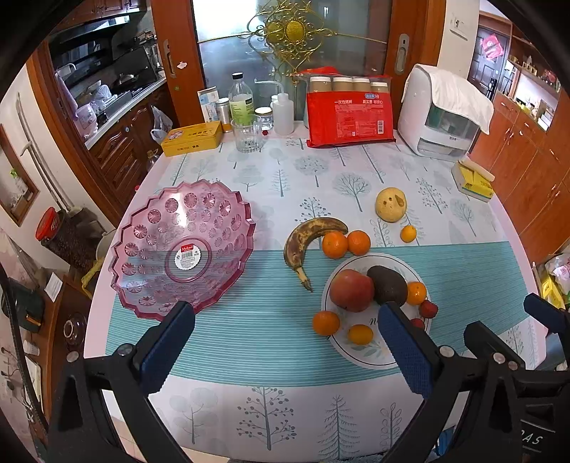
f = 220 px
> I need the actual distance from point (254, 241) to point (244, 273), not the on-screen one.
6.5 centimeters
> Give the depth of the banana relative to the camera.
36.8 centimeters
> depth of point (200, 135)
55.1 centimeters
